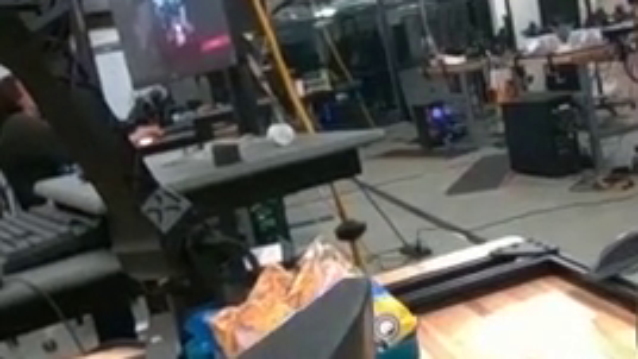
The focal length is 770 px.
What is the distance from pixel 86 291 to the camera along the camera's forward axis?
3.530ft

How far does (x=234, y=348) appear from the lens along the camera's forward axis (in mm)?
559

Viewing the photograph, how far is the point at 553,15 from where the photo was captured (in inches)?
211.21

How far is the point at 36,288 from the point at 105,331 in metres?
0.10

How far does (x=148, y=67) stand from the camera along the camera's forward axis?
1.51 m

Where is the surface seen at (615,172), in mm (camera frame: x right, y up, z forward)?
(1842, 43, 4573)

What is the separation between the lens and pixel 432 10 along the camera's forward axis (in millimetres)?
5597

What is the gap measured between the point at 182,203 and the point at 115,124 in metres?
0.10

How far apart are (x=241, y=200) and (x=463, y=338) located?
1.921ft

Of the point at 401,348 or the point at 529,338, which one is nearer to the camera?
the point at 401,348

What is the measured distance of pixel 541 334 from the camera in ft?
2.21

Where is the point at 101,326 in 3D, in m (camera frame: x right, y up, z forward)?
(-0.286, -0.198, 1.092)

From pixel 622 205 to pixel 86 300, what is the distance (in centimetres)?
334.6

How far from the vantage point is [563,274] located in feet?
2.60

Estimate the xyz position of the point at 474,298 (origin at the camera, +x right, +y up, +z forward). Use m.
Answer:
(0.166, -0.126, 0.802)

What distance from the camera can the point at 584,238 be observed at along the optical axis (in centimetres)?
344.1

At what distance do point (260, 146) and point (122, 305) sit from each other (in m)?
0.38

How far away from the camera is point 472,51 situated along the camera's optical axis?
5580 mm

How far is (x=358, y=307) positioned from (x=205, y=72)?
1263 millimetres
